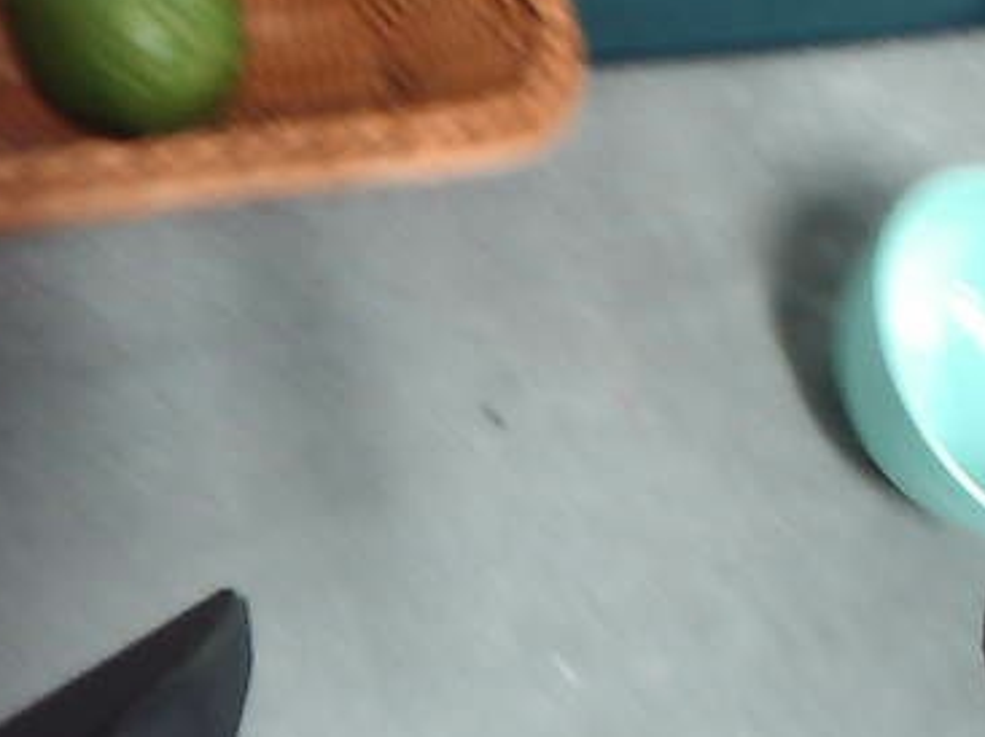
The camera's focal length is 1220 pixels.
Left of the end effector or right of it, where's the brown wicker basket at x=415, y=33? Tell me briefly. I'd say left.
what is distance of the brown wicker basket at x=415, y=33 to the camera
Tell me briefly. It's 35.6 centimeters away.
Up or down, in the image from the gripper's camera, to point the fingers at the brown wicker basket at x=415, y=33? Tell me briefly. Move up in the image.
